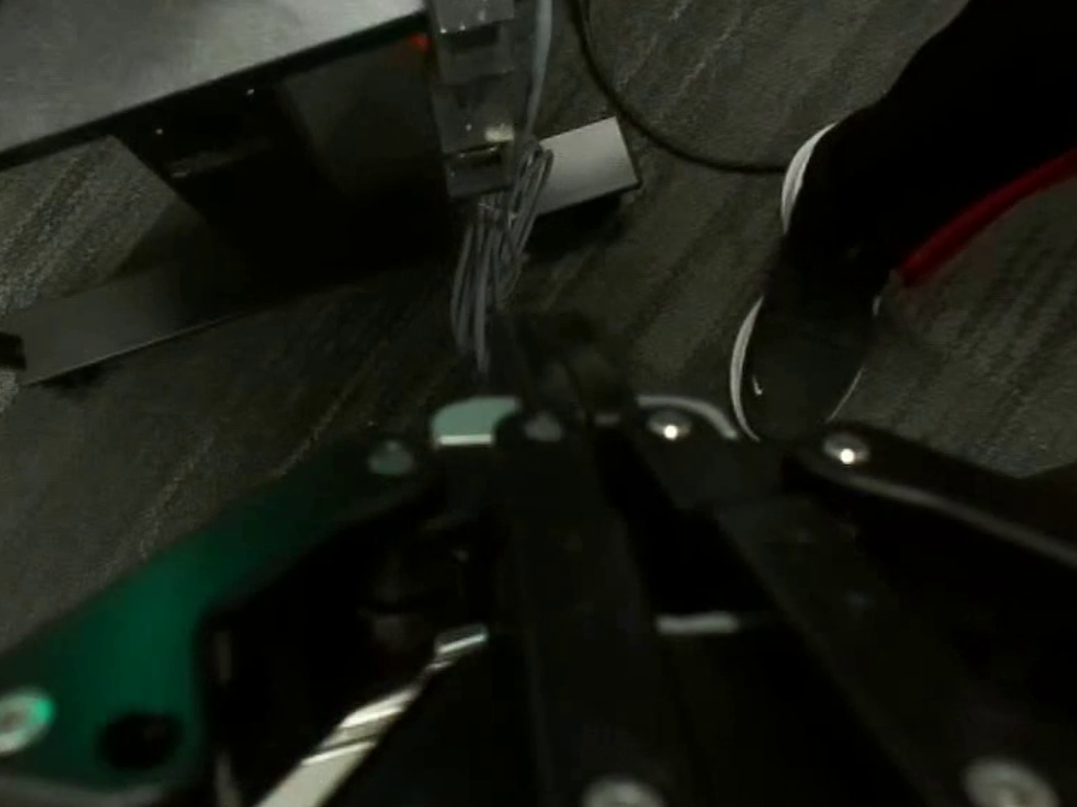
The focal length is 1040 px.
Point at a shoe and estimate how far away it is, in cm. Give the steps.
Position in the image: (807, 326)
Edge pixels: (769, 276), (876, 308)
Size in pixels = √((876 − 769)² + (308 − 276)²) = 112 px
Real size ≈ 10.0 cm
Depth = focal length × real size ÷ size in pixels = 1040 × 10.0 ÷ 112 = 92.9 cm
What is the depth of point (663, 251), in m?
1.039
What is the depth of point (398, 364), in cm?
101.6
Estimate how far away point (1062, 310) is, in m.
1.007
